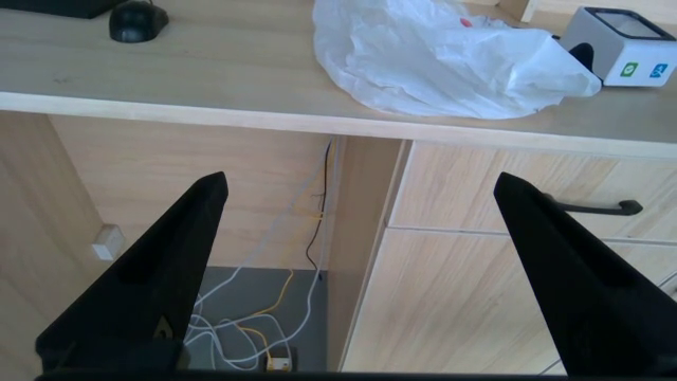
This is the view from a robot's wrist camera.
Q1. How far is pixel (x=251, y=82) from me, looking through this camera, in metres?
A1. 0.349

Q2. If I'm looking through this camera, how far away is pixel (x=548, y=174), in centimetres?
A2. 35.6

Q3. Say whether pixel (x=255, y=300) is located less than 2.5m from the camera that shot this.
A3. Yes

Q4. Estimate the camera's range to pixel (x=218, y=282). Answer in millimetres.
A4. 1183

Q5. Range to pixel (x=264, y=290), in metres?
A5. 1.172

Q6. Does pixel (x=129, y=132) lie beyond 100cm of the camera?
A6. No

